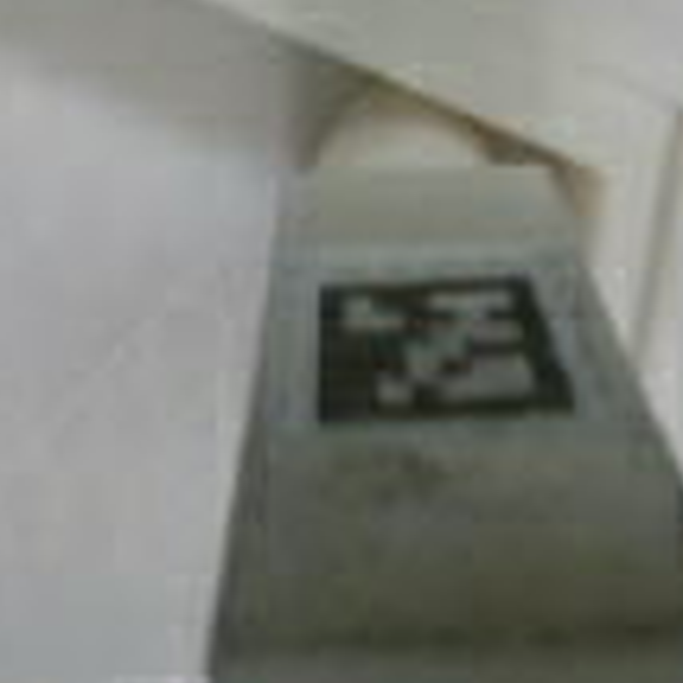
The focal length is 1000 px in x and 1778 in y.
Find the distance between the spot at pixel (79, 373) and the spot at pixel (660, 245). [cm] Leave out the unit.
8.4
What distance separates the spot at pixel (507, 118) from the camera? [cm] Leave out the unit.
11.9
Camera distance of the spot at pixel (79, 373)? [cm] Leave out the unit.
15.2
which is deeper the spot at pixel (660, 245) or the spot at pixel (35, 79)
spot at pixel (35, 79)
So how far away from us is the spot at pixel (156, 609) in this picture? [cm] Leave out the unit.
15.8
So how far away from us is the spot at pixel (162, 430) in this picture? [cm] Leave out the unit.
15.3
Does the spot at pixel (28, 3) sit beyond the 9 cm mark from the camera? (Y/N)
Y
